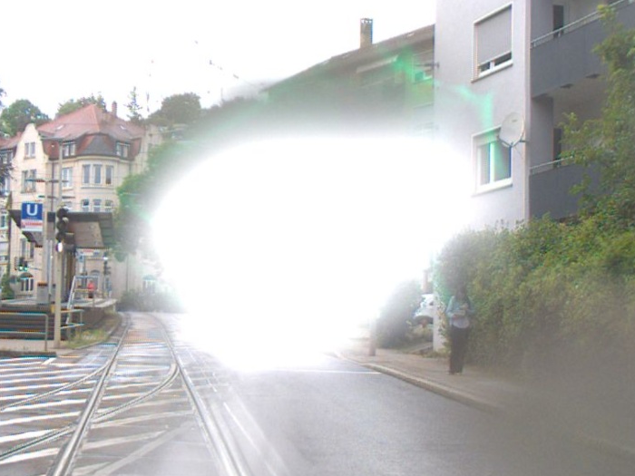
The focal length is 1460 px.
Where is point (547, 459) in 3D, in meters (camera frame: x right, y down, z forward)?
(2.28, 2.12, 14.94)

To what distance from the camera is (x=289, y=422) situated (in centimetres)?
1788

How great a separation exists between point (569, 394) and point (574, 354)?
6.34 ft

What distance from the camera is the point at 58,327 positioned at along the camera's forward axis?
1450 inches

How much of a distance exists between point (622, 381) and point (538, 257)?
3.69m

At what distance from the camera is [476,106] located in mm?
37362

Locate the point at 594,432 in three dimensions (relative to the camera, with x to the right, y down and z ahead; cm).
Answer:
(308, 209, 1682)

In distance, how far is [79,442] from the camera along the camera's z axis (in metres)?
15.0

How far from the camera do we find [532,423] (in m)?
19.2

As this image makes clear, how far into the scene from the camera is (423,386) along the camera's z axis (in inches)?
1025

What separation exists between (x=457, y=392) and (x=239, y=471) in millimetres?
11548

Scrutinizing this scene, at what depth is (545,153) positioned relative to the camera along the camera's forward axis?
34.1m

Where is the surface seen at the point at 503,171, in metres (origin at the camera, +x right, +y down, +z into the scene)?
(4.88, -1.66, 39.68)

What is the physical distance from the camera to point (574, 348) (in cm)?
2507

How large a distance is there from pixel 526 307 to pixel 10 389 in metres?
9.43

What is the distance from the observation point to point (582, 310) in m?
22.4

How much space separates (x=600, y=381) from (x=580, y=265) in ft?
7.27
